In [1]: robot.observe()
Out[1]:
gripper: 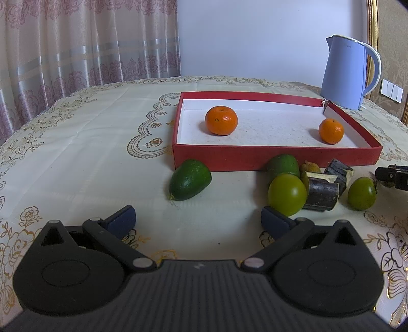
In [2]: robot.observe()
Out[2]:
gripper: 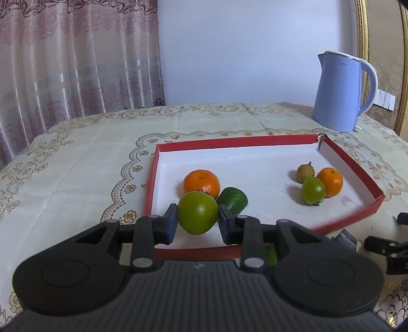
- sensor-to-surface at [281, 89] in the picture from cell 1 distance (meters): 0.512
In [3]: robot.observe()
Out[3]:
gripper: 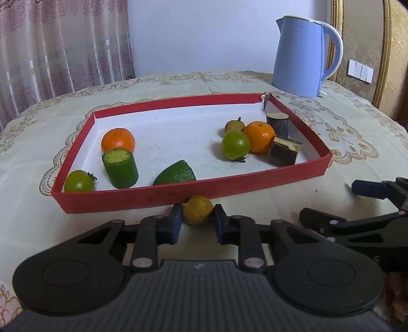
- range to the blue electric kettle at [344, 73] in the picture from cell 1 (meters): 0.397
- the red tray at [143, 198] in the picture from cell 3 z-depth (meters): 0.159
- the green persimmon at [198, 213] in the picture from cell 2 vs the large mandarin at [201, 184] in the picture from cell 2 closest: green persimmon
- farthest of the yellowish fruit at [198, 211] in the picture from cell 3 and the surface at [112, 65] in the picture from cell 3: surface at [112, 65] in the picture from cell 3
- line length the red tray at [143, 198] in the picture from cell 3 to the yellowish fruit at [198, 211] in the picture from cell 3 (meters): 0.051
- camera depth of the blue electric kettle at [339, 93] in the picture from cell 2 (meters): 0.395
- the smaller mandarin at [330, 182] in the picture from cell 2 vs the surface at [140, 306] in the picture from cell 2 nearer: surface at [140, 306] in the picture from cell 2
